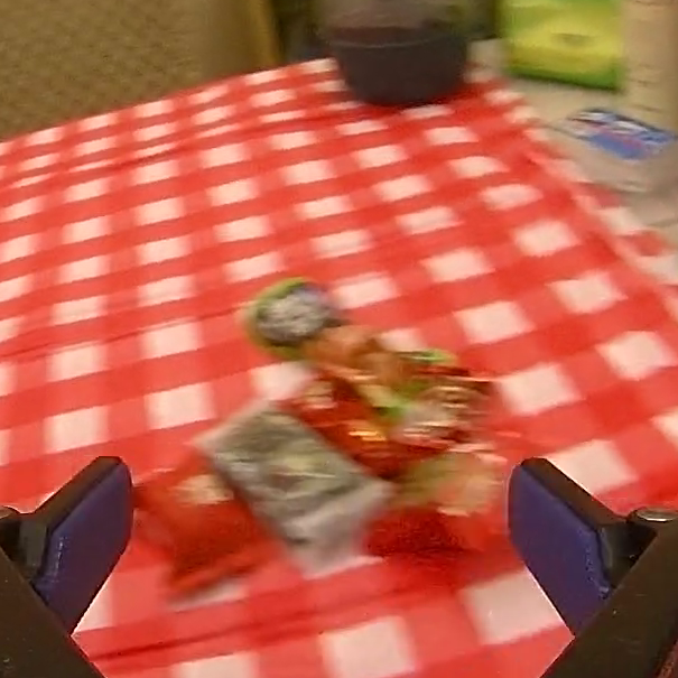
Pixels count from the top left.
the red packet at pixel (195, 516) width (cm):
4
